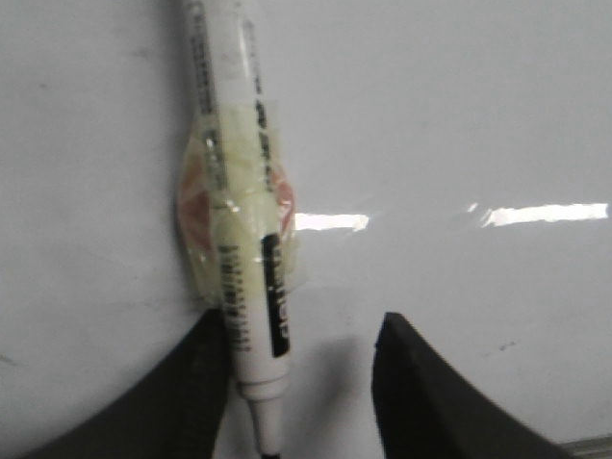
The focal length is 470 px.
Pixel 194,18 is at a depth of 10.5 cm.
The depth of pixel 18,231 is 11.5 cm.
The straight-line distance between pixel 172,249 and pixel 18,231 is 3.6 cm.
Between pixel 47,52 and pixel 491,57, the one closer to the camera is pixel 47,52.
